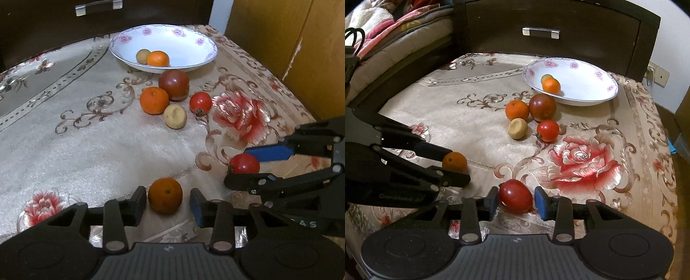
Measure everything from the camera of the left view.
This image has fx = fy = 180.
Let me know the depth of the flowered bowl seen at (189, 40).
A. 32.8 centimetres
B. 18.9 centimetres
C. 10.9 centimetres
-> A
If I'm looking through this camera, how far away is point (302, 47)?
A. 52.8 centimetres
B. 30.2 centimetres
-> A
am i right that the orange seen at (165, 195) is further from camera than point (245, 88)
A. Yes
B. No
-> B
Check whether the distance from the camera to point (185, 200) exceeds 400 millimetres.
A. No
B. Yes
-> A
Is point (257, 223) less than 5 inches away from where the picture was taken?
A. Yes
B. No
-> A
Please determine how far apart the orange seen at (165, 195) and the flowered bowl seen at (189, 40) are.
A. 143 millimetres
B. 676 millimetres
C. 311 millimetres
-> C
